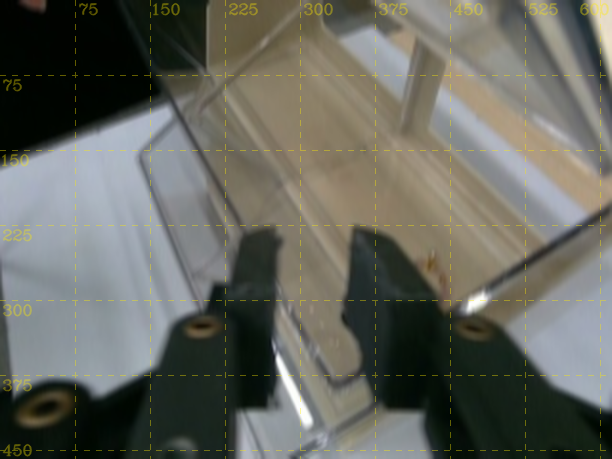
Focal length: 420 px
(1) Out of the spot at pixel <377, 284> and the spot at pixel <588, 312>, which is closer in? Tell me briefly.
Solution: The spot at pixel <377, 284> is nearer the lens.
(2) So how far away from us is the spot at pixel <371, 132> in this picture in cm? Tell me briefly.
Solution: It's about 27.1 cm away.
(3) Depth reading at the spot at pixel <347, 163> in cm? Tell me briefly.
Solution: Approximately 26.1 cm.
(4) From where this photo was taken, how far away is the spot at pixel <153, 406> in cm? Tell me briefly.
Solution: Looks like 5.2 cm.
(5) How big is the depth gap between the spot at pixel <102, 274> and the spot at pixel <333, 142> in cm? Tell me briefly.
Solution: That's about 10.4 cm.
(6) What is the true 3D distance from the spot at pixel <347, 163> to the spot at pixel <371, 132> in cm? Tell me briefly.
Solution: ~2.9 cm
